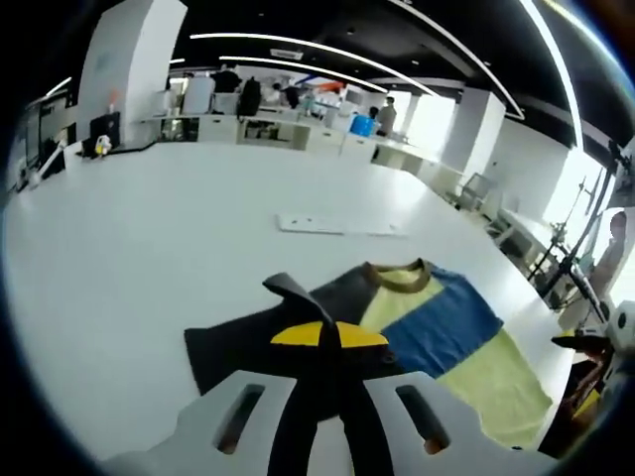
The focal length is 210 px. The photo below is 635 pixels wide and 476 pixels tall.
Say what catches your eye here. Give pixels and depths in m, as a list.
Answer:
- garment (437, 332): 0.239 m
- white table (149, 229): 0.261 m

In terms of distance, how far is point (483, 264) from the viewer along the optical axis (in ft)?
1.471

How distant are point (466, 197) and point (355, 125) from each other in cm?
197.0

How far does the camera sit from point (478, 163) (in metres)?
3.367

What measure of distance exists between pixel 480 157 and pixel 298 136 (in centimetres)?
365.1

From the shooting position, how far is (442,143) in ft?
14.057

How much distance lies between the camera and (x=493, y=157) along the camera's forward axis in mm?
3445

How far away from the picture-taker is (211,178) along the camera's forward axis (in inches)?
18.24

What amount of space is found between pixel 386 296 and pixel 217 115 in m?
2.163

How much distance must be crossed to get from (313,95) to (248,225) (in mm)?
6000

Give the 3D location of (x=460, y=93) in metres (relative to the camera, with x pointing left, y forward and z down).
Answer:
(-3.360, 3.596, -3.531)

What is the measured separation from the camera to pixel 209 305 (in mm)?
203

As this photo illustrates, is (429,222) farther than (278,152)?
No

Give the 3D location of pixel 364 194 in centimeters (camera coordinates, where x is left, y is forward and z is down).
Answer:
(-11.0, 60.1, -11.5)

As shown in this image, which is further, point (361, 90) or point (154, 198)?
point (361, 90)

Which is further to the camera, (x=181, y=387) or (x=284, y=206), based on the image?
(x=284, y=206)

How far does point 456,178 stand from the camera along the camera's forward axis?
10.070 feet

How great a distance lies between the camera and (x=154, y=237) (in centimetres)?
25.2
